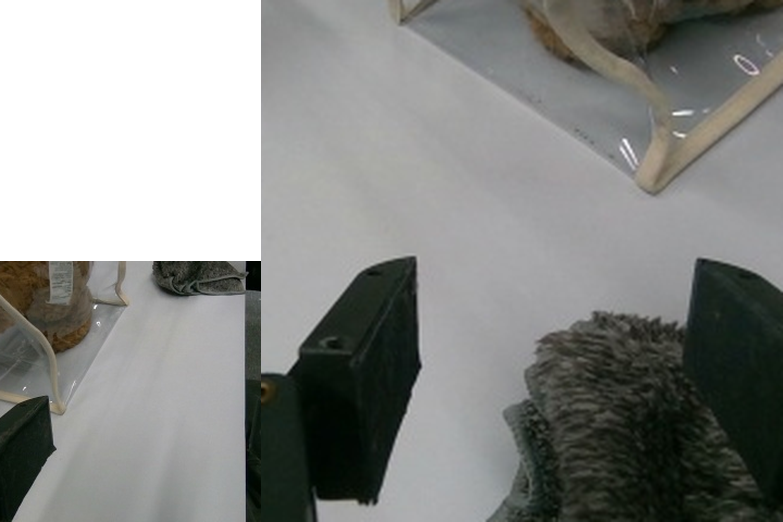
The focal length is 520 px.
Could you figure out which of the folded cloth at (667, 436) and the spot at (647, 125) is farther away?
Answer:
spot at (647, 125)
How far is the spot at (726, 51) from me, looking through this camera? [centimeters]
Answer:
25.2
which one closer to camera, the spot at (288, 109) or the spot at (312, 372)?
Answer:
spot at (312, 372)
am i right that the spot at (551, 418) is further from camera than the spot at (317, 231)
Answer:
No.
